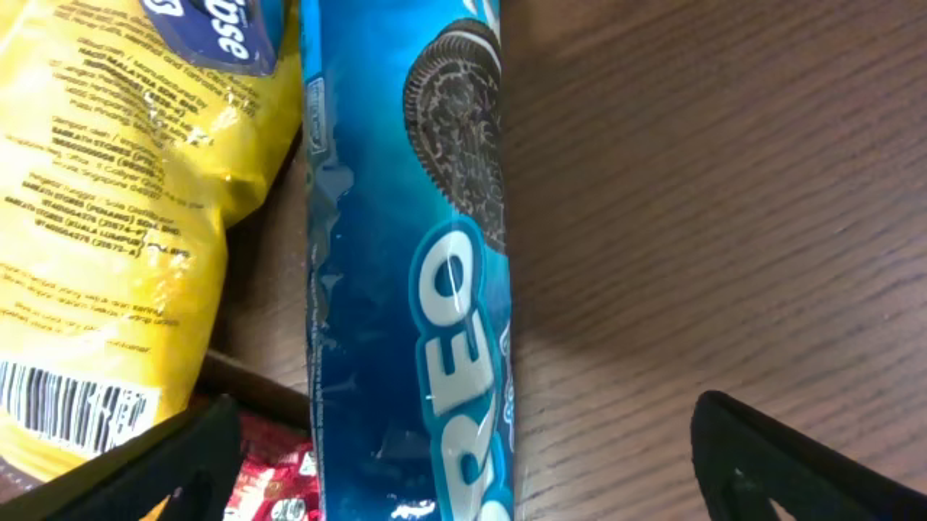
sideways + vertical offset from gripper axis to the yellow bag at (147, 138)
[cm] Round it. Answer in JSON. Use signs: + is left and up.
Answer: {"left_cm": 6, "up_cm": 5}
How far is it from the fingertips to the blue packet at (410, 294) in cm? Round it. Answer in JSON.
Answer: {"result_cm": 3}
Question for the scene: gripper goes 5.4 cm ahead in its facing direction — is the yellow bag at (147, 138) still beyond it? Answer in JSON.
Answer: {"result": false}
